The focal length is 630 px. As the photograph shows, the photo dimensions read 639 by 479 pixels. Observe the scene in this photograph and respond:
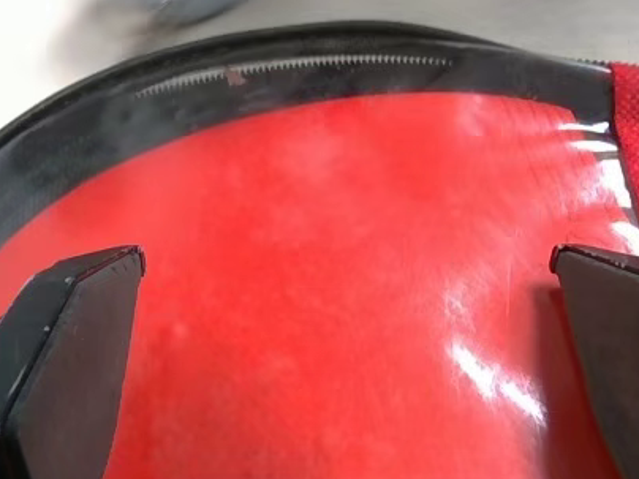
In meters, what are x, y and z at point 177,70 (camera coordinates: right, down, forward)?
(-0.037, -0.044, 0.158)

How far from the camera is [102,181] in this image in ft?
0.47

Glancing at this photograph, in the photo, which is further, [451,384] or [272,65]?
[272,65]

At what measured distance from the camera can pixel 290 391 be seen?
10.7cm

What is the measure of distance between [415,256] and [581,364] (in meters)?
0.04

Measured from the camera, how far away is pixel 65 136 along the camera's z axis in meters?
0.16

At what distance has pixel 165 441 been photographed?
0.10m

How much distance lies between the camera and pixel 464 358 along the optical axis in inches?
4.25

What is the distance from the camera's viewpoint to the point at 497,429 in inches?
3.94

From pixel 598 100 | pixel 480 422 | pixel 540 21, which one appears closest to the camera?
pixel 480 422

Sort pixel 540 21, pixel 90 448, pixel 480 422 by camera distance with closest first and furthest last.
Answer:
pixel 90 448, pixel 480 422, pixel 540 21

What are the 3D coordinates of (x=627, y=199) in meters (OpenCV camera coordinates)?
(0.060, -0.008, 0.122)

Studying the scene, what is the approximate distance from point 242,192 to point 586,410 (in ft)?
0.26

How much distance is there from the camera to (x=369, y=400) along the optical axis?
4.12 inches

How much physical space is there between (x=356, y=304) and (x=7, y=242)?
80 mm

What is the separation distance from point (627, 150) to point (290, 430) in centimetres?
8.8

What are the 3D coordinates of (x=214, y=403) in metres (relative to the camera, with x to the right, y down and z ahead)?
(-0.018, 0.028, 0.106)

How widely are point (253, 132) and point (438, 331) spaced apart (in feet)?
0.22

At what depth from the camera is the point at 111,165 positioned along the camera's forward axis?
0.15 metres

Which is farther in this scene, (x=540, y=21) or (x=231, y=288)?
(x=540, y=21)

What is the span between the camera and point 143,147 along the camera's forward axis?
6.15 inches

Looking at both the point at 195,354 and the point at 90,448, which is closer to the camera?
the point at 90,448

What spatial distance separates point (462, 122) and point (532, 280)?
0.132 feet
